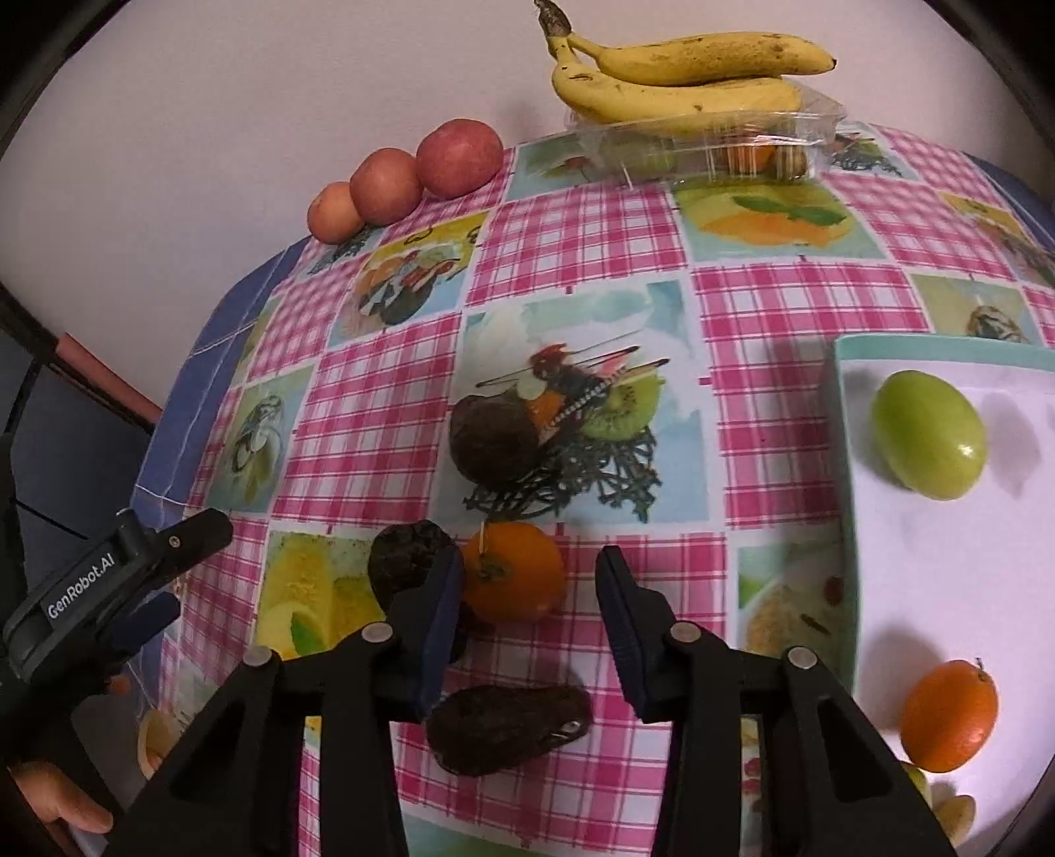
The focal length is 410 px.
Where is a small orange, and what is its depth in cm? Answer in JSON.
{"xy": [514, 581], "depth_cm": 11.8}
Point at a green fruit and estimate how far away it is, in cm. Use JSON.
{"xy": [632, 403], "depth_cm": 15.9}
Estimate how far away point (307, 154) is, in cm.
33.0
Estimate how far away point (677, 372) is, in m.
0.157
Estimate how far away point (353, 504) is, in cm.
19.3
